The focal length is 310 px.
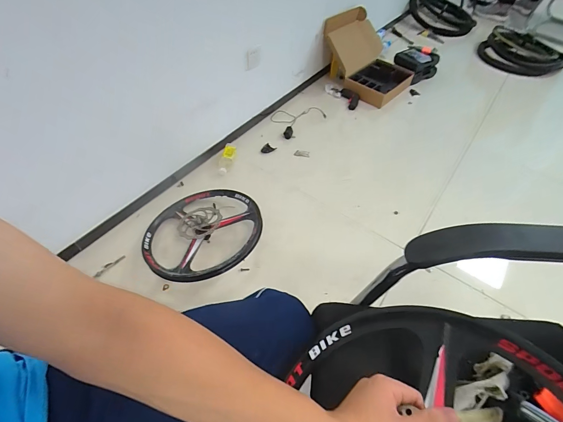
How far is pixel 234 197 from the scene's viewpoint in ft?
3.935

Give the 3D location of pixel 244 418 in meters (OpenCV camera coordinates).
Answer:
(-0.033, 0.186, 0.278)

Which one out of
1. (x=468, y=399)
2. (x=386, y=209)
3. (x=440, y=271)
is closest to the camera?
(x=468, y=399)

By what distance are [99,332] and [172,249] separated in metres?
0.927

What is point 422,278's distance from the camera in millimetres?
1117

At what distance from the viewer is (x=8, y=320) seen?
0.206m

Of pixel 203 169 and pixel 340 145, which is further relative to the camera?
pixel 340 145

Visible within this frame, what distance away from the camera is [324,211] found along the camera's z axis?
4.243 ft

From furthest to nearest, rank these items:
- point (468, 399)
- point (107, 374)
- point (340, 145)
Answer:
point (340, 145) → point (468, 399) → point (107, 374)

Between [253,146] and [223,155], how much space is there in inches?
6.53

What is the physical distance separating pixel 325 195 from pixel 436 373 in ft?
3.170

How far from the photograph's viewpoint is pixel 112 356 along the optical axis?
23.9 centimetres

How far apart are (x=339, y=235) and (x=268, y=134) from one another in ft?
2.033

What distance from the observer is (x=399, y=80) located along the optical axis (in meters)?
1.755

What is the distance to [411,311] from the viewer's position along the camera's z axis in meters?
0.444

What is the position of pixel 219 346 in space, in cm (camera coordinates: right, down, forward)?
(-5.8, 12.7, 28.9)

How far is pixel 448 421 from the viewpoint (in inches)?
12.32

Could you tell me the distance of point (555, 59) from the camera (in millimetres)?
2100

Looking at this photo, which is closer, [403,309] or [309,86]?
[403,309]

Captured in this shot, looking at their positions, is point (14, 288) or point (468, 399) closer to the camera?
point (14, 288)

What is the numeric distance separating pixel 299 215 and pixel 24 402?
102.3 centimetres

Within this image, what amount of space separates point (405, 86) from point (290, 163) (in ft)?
3.215

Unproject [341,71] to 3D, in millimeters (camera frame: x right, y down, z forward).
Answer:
(371, -873, 1935)
